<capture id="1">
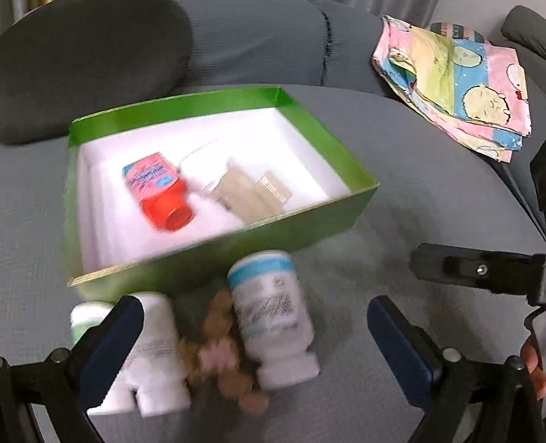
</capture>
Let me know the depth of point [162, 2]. 267 millimetres
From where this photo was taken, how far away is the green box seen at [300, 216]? 181 millimetres
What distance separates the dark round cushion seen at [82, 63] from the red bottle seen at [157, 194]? 223 millimetres
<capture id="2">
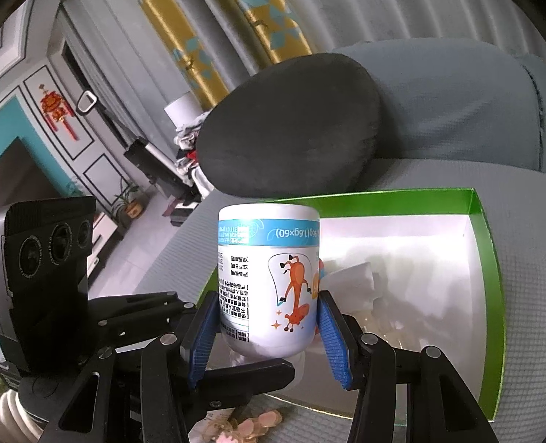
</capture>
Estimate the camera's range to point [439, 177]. 249 millimetres
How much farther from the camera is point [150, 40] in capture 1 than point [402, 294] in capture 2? 86 millimetres
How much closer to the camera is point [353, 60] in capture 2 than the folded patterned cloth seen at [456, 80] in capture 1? 272 millimetres
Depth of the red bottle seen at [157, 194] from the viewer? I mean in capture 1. 199 millimetres
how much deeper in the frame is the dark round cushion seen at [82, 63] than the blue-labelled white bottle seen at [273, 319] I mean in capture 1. 75 millimetres
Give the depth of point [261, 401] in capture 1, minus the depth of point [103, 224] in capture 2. -1337 millimetres
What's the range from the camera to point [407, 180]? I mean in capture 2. 275 millimetres
